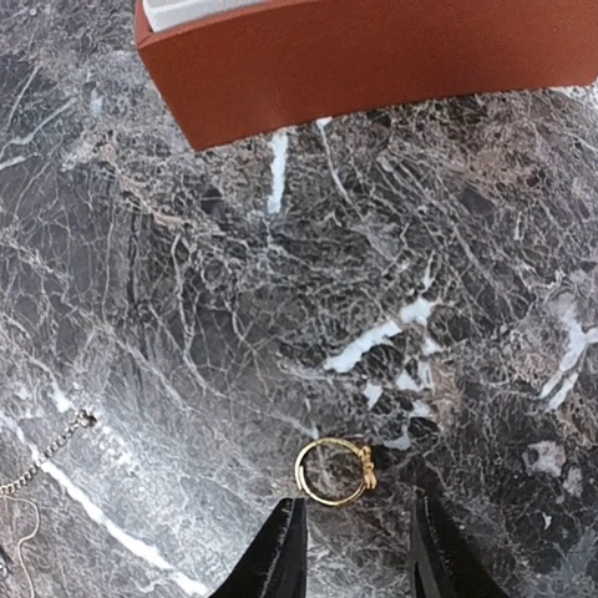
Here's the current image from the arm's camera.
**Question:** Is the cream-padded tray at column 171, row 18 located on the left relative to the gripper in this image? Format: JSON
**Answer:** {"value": true}

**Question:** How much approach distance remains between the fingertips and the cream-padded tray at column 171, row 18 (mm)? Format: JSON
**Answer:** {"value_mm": 46}

